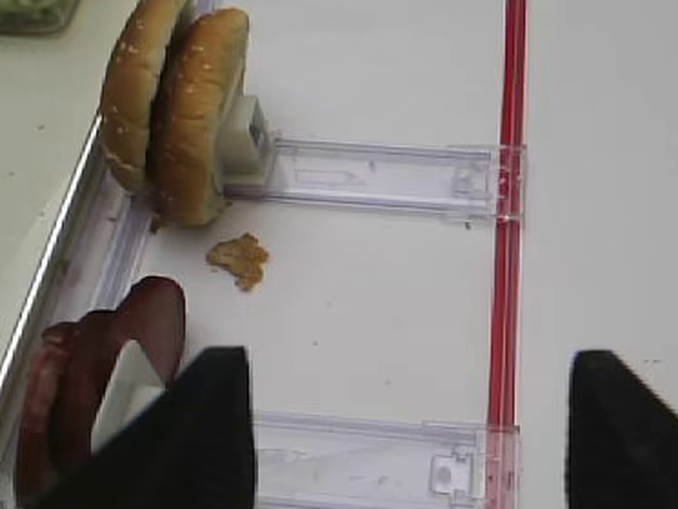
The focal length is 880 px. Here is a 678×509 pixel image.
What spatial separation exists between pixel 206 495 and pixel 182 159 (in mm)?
254

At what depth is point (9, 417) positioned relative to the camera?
14.05 inches

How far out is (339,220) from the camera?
15.48 inches

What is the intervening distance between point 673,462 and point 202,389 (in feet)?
0.170

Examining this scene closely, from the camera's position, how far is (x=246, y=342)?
368 mm

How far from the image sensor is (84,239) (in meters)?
0.400

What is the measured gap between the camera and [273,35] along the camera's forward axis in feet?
1.483

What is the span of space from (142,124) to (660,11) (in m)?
0.273

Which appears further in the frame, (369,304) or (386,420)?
(369,304)

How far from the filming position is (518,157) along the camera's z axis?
402mm

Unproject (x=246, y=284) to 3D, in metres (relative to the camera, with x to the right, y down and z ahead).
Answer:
(-0.039, 0.012, 0.381)

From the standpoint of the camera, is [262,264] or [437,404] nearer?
[437,404]

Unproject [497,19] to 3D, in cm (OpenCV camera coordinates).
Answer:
(8.2, -12.2, 44.6)

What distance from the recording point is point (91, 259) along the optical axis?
394mm

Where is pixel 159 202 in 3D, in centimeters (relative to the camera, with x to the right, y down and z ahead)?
(-7.4, -2.2, 37.3)

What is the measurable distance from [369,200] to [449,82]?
7.9 centimetres

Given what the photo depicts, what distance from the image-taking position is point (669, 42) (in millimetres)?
430

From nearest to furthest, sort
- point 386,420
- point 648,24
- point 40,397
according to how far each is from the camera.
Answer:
point 40,397 < point 386,420 < point 648,24

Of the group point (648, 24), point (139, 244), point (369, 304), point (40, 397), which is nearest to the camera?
point (40, 397)

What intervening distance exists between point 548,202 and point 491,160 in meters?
0.033

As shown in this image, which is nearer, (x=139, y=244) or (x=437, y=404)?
(x=437, y=404)

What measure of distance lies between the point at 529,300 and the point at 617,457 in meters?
0.277

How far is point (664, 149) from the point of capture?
0.397 metres
